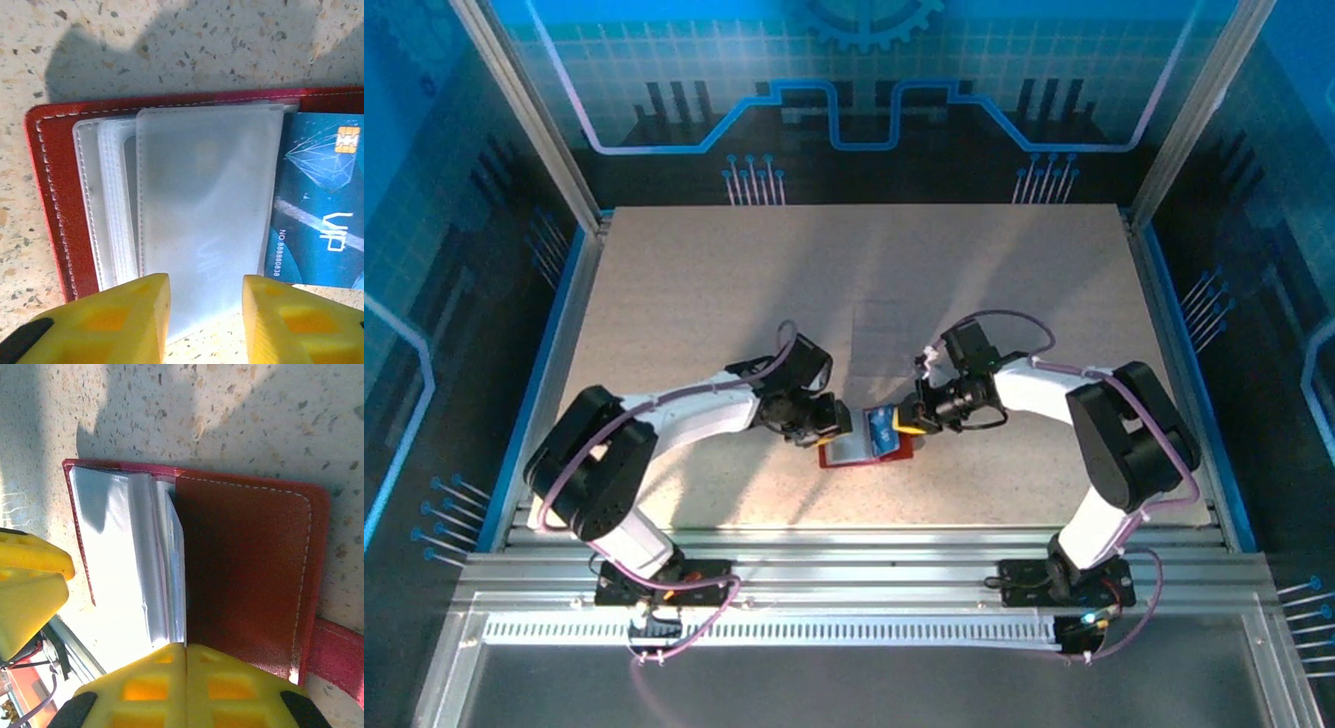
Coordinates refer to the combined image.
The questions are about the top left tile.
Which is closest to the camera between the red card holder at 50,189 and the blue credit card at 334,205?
The red card holder.
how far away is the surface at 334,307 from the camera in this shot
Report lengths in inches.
2.6 in.
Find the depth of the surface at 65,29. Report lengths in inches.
3.1 in.
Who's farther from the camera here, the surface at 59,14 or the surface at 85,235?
The surface at 85,235.
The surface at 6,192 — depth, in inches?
3.5 in.
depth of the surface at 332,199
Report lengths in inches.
4.8 in.
